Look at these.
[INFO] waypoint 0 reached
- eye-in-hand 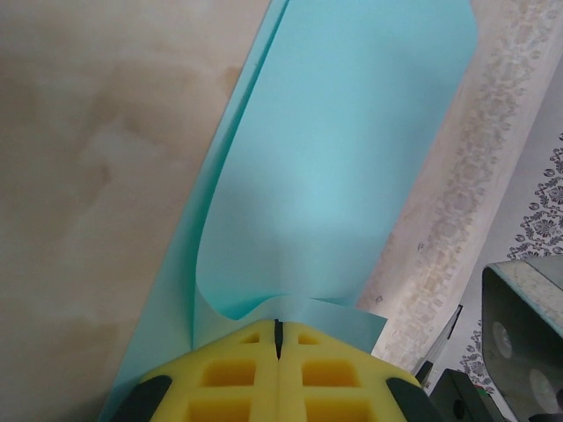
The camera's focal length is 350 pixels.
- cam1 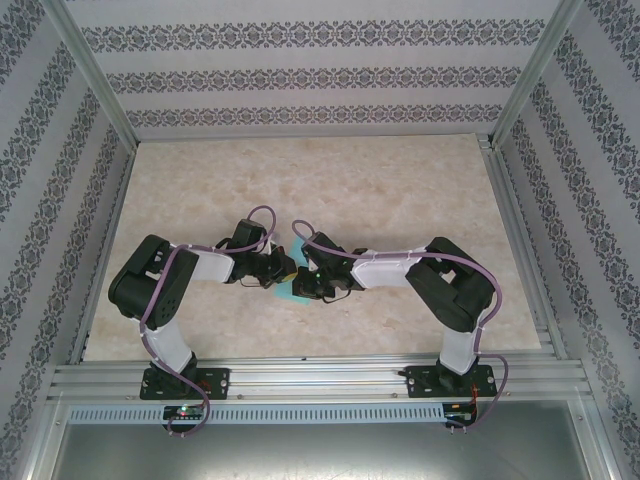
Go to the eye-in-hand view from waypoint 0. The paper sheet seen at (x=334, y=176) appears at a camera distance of 3.7 in.
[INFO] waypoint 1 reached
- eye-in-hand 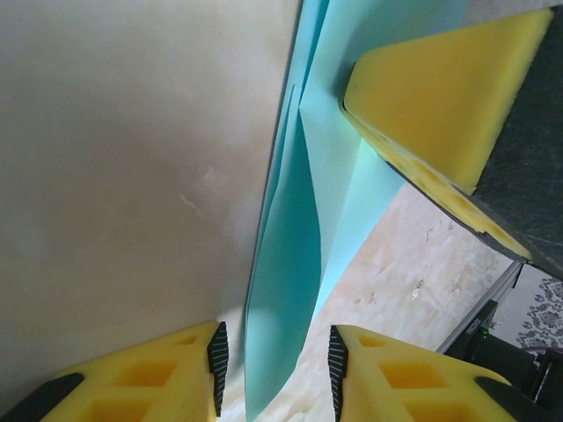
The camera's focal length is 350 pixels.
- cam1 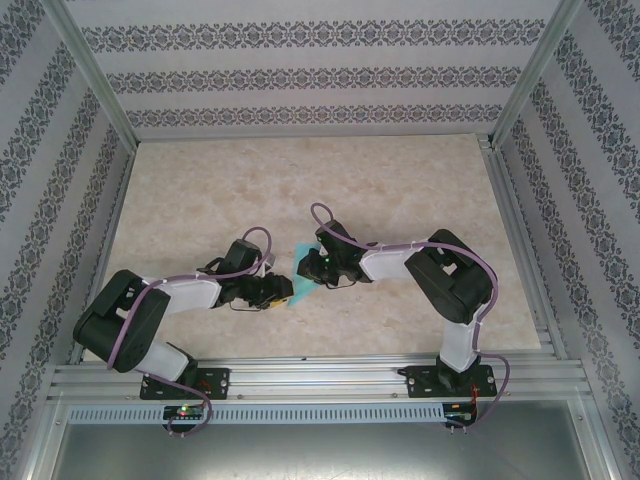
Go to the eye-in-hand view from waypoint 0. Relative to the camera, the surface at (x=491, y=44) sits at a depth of 6.8 in.
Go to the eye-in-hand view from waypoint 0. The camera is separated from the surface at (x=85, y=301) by 2.0 in.
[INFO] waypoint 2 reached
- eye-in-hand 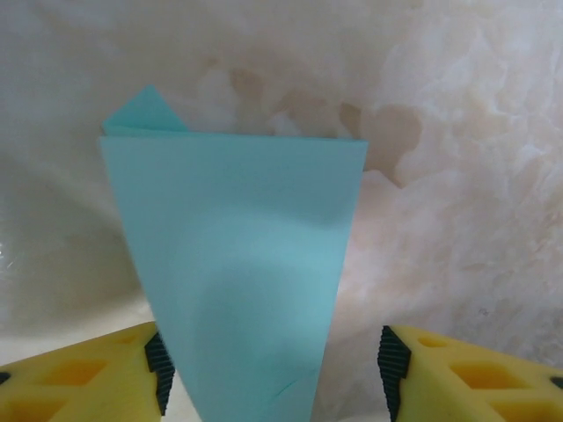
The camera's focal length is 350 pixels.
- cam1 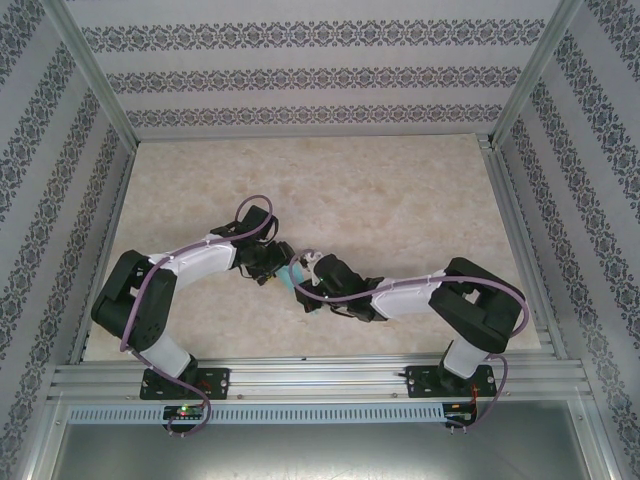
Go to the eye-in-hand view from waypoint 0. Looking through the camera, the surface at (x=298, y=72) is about 2.7 in away.
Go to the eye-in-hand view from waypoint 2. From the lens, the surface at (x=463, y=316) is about 8.2 in away.
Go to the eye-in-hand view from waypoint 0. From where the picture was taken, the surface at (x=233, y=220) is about 2.7 in away.
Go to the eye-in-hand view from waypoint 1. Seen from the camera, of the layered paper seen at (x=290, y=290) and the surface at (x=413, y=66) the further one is the layered paper seen at (x=290, y=290).
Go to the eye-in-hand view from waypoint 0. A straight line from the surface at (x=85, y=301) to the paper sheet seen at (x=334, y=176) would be 2.6 in long.
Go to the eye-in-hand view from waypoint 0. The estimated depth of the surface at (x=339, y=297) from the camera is 5.0 in.
